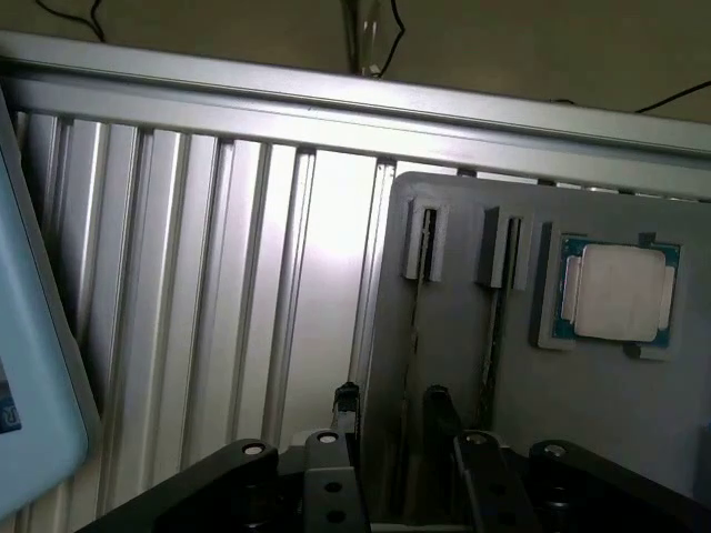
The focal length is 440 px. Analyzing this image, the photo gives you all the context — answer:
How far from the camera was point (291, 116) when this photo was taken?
21.0 centimetres

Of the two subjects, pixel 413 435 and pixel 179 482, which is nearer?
pixel 179 482

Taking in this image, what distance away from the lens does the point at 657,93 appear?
1015mm

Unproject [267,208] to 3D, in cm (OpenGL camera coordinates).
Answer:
(-4.3, 3.1, -21.4)

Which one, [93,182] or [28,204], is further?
[93,182]

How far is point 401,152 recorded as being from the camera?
8.30 inches

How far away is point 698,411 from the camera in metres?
0.21

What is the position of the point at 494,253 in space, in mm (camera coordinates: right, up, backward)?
(59, 7, -185)

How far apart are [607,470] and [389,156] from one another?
0.526 feet

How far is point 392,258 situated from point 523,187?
70mm

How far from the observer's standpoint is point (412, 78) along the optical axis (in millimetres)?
1020

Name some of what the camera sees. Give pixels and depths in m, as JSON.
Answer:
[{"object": "ram", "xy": [418, 322], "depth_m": 0.207}, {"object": "grey holder", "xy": [578, 400], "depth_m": 0.208}]

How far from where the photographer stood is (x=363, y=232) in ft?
0.70

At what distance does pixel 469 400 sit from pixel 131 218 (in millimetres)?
187

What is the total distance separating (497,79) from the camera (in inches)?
40.10

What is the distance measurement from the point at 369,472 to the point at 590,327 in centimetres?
12.2

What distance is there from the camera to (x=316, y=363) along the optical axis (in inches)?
8.54

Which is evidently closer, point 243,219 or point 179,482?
point 179,482
